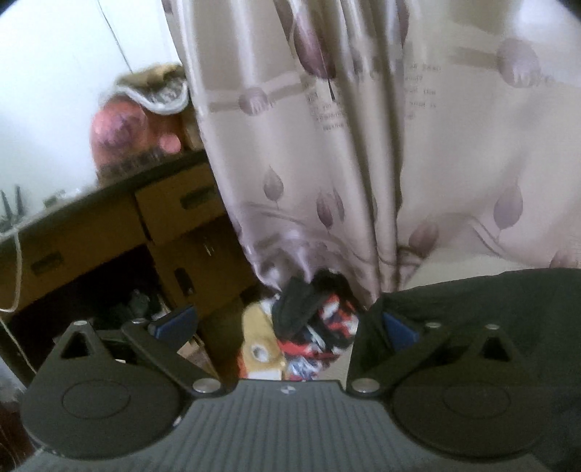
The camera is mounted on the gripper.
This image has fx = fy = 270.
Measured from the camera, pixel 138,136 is 57.6 centimetres away.
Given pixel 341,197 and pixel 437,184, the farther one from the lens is pixel 341,197.
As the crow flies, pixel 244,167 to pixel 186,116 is 21.8 centimetres.
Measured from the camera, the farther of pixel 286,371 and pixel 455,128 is pixel 286,371.
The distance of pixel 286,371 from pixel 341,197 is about 49.2 centimetres.
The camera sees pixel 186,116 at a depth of 62.1 centimetres.
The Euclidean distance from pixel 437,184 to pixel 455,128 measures 9.0 centimetres.
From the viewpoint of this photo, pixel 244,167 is 65.0 centimetres away.
